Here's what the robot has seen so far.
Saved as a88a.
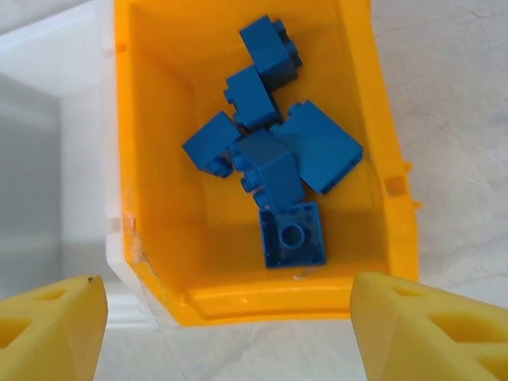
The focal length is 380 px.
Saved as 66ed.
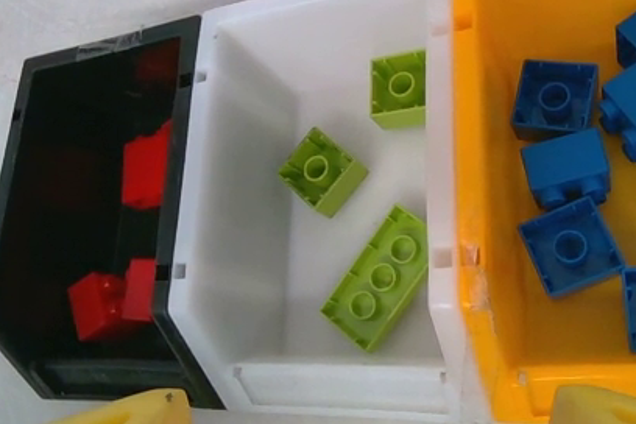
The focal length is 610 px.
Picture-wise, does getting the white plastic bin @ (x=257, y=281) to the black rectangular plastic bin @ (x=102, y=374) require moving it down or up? down
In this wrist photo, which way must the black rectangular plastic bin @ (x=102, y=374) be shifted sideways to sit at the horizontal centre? right
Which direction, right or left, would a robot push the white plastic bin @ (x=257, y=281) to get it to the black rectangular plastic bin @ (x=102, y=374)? left
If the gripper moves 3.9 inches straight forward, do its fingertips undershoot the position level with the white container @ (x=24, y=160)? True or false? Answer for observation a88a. True.
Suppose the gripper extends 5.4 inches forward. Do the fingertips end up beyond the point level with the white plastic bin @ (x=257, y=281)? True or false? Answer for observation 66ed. False.
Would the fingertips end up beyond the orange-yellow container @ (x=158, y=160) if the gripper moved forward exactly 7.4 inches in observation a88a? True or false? True.
